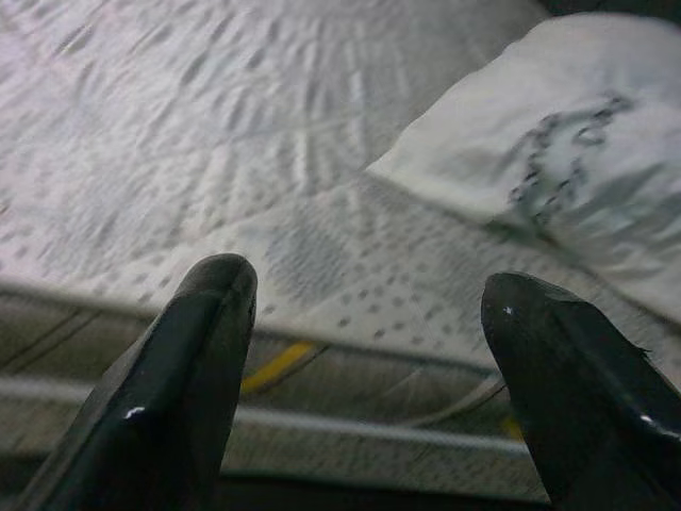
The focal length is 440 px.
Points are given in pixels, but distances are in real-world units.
The point at (234, 40) and the point at (11, 25) are twenty-four centimetres apart.
The scene depth at the point at (11, 25) is forty-six centimetres.
Of the point at (284, 122) and the point at (561, 352), the one sitting further away is the point at (284, 122).
